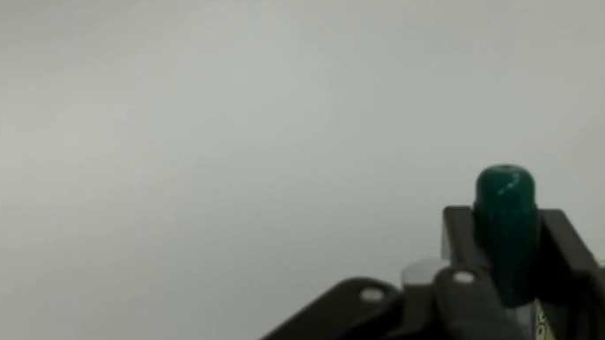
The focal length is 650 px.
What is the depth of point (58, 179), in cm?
30.9
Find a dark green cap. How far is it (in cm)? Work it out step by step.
Position in the image: (507, 225)
Endpoints: (500, 165), (516, 306)
Size in pixels = sqrt((516 - 500)^2 + (306 - 165)^2) = 142 px
Physical size: about 3.5 cm
Depth = focal length * physical size / size in pixels = 650 * 3.5 / 142 = 16.0 cm
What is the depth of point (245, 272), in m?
0.324
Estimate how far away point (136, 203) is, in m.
0.316
